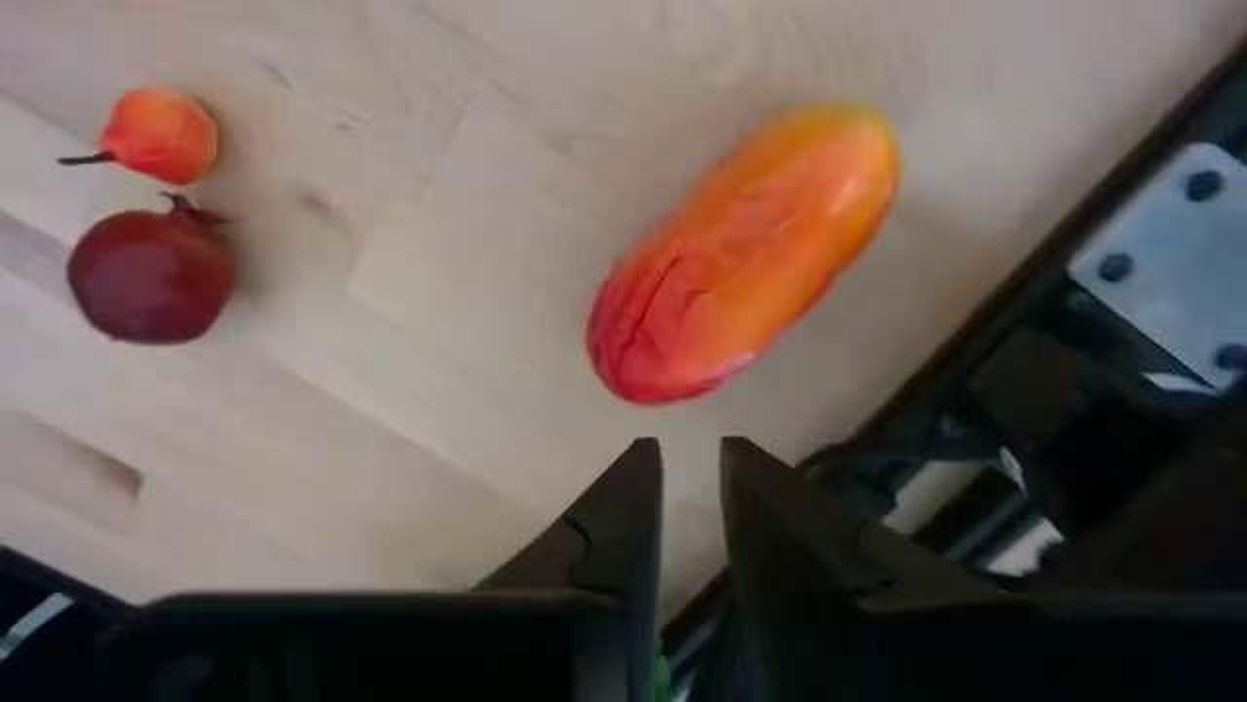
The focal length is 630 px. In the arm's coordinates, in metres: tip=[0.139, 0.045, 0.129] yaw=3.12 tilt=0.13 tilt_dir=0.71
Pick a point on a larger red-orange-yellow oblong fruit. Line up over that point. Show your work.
Larger red-orange-yellow oblong fruit: at (733, 266)
Going straight down, the gripper lands at: (691, 290)
Gap right in the image ~ 0.012 m
Gap up in the image ~ 0.008 m
Image right, in the arm's axes = (cos(yaw), sin(yaw)) = (cos(3.12), sin(3.12)) = (-1.000, 0.022)
Image up, in the arm's axes = (-sin(yaw), cos(yaw)) = (-0.022, -1.000)
Move = gap right * image right + gap up * image up = 0.012 * (-1.000, 0.022) + 0.008 * (-0.022, -1.000) = (-0.012, -0.008) m
Target = tip + move = (0.139, 0.045) + (-0.012, -0.008) = (0.127, 0.037) m
Distance to move = sqrt((-0.012)**2 + (-0.008)**2) = 0.014 m
Lined up before moving (within 0.02 m)? 0.014 < 0.02, so yes
